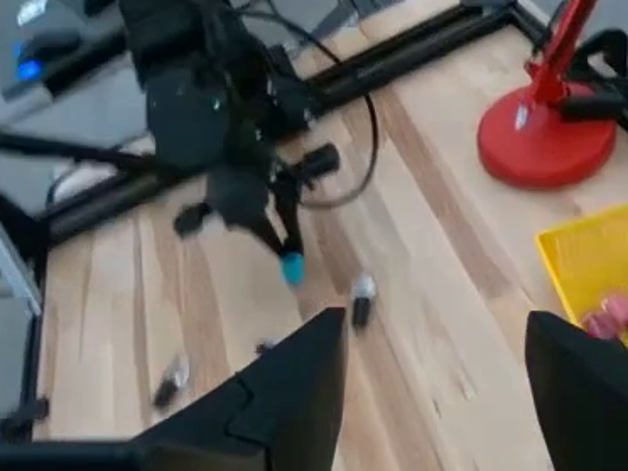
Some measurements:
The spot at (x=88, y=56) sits 1032 millimeters from the camera.
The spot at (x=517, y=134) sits 579 millimeters from the camera.
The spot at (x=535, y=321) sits 96 millimeters from the camera.
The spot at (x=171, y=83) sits 462 millimeters from the camera.
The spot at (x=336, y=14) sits 2083 millimeters from the camera.
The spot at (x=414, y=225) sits 594 millimeters from the camera.
